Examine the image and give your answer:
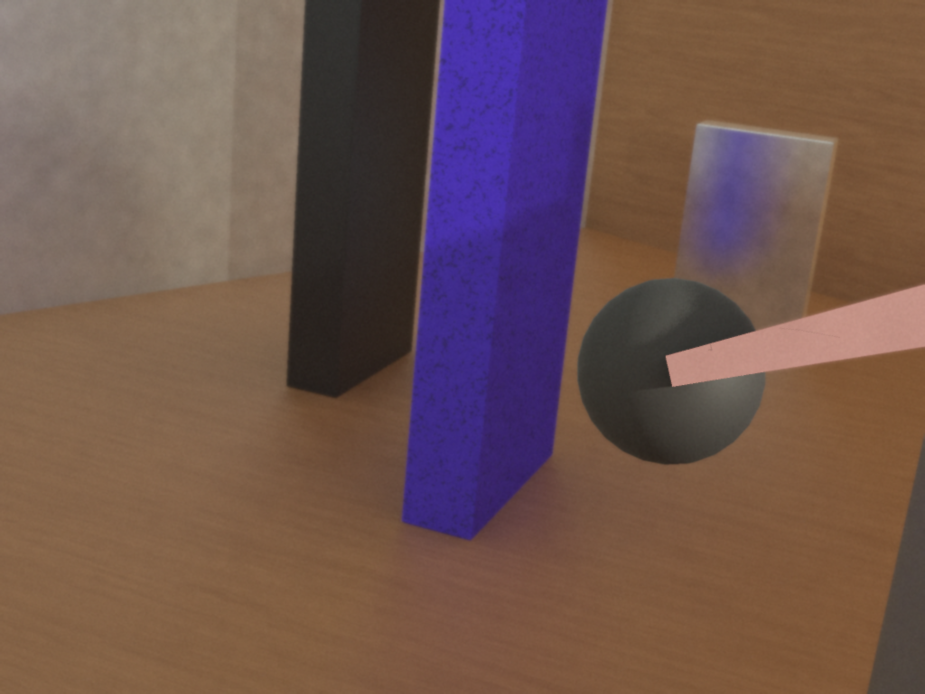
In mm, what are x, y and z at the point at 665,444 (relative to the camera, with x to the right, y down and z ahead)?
(49, 23, 299)

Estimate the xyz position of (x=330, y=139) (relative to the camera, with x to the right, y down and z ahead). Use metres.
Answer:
(-0.298, -0.467, 2.797)

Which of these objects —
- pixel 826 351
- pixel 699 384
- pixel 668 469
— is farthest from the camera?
pixel 668 469

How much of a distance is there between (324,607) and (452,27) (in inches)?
38.96

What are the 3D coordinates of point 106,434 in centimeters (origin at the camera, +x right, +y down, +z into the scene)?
(-76.0, 18.6, 265.0)

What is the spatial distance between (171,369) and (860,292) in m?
2.41

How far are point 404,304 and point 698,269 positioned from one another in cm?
92.4

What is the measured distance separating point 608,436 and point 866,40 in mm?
4132

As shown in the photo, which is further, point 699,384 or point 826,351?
point 699,384

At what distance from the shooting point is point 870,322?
0.27 m

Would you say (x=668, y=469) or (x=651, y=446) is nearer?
(x=651, y=446)

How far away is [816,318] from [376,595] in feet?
6.24

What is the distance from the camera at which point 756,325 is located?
3586 mm

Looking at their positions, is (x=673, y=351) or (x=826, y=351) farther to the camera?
(x=673, y=351)

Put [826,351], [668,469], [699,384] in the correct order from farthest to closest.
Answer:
[668,469]
[699,384]
[826,351]

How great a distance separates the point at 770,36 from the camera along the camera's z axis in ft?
14.23

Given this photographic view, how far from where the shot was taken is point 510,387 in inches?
93.12

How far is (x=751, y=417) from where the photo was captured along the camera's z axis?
1.000 ft

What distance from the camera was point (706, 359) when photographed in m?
0.28

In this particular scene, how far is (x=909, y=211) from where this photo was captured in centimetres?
408.7

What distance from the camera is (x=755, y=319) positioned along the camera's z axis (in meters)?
3.58

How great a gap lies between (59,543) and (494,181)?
0.99m

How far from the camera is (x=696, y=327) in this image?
0.965ft
